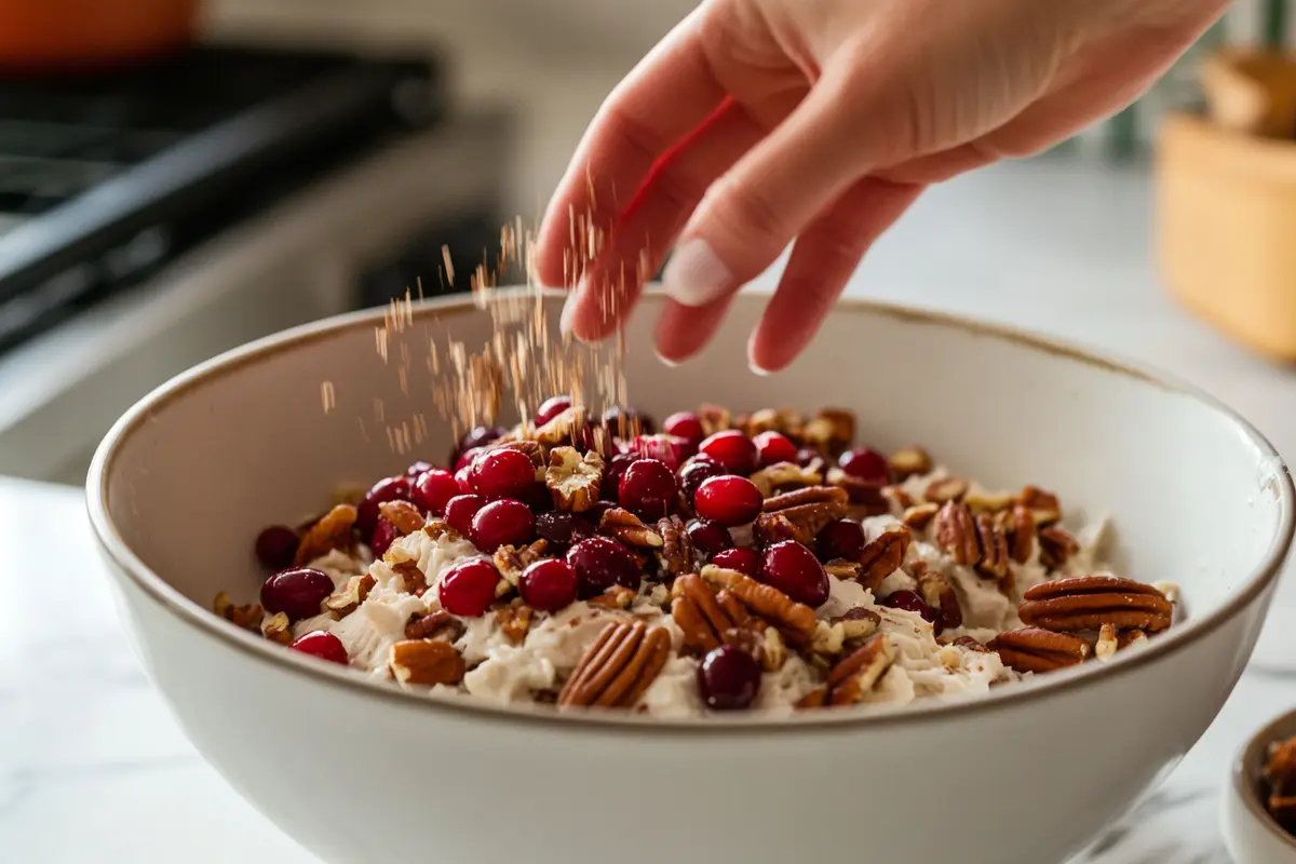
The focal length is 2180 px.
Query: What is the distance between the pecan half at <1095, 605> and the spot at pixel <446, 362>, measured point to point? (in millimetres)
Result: approx 179 millimetres
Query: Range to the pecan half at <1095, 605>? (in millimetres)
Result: Its depth is about 472 millimetres.
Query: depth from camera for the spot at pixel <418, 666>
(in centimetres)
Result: Around 42.7 centimetres.
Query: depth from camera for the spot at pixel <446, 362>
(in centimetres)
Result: The camera is 55.6 centimetres from the spot at pixel <446, 362>.
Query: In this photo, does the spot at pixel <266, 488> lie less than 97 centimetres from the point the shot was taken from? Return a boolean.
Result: true
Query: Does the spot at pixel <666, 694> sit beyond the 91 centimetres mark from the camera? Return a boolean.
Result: false
